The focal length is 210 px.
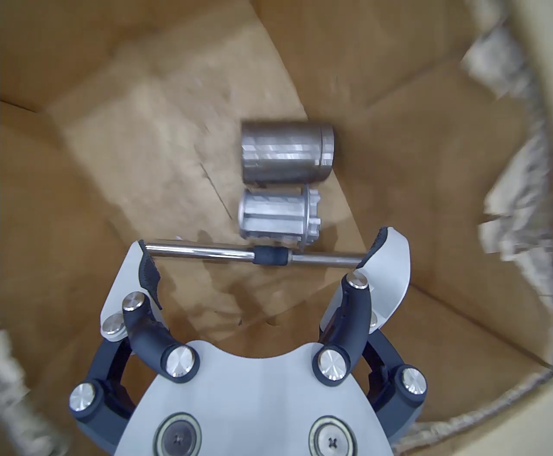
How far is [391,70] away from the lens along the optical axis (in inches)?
3.65

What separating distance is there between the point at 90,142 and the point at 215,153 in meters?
0.109

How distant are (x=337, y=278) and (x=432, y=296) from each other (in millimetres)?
91

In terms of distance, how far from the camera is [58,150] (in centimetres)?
17.4

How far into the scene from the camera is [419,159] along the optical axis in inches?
4.06

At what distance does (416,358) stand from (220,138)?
0.219 metres

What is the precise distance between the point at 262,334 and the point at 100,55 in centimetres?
28.0

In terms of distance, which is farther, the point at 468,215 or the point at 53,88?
the point at 53,88

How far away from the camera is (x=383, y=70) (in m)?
0.096

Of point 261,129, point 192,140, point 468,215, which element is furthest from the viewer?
point 192,140

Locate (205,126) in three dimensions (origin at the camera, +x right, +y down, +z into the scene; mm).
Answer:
(-53, -87, 186)

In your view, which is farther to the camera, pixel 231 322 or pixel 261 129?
pixel 231 322

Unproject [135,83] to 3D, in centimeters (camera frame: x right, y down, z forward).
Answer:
(-11.1, -12.1, 17.5)

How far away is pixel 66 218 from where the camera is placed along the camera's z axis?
0.154 metres

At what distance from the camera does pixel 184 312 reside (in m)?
0.214

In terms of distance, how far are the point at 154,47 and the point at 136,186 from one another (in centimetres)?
12.2

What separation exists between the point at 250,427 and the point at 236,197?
166 mm

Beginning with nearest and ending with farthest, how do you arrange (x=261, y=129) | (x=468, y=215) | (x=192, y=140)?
(x=468, y=215)
(x=261, y=129)
(x=192, y=140)

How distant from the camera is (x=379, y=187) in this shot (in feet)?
0.477

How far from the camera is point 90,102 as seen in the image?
175 mm

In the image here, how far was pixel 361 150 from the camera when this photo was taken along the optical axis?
145 mm

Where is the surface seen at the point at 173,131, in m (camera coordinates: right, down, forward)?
(-0.081, -0.082, 0.185)

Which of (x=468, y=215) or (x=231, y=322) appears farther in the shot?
(x=231, y=322)
